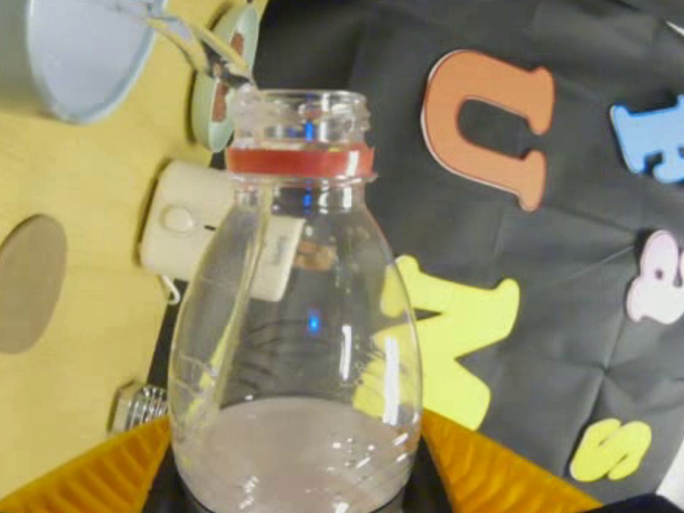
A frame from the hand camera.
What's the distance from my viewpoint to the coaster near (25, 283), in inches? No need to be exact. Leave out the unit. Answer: 11
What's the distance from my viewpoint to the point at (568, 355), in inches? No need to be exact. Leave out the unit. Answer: 40
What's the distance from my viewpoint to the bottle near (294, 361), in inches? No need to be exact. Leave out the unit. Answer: 4
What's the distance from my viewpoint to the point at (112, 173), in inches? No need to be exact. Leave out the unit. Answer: 15
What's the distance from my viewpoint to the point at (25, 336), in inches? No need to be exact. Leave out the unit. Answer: 12
